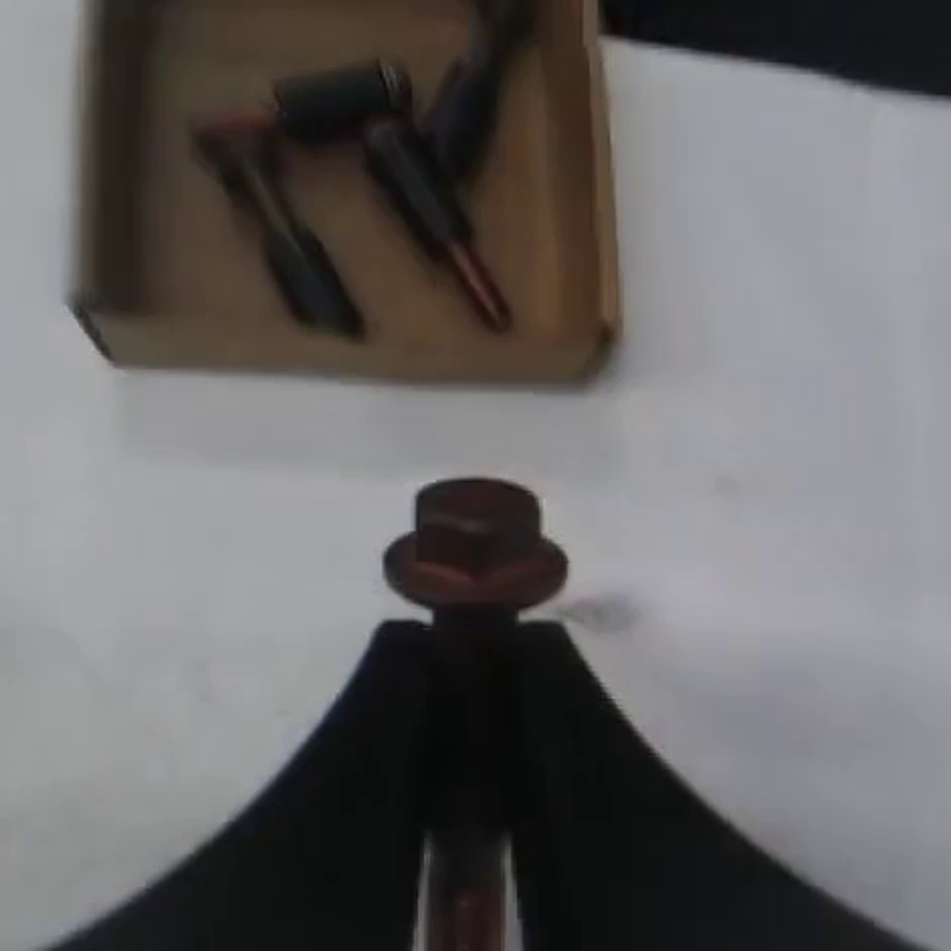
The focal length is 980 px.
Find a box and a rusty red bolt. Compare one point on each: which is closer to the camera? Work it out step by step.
Box: pixel (348, 352), depth: about 29.5 cm
Rusty red bolt: pixel (473, 550), depth: about 10.2 cm
Compare the depths: 10.2 < 29.5
Closer: rusty red bolt
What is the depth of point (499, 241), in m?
0.339
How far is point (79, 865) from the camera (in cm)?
26.1
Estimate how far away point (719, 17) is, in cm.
39.0
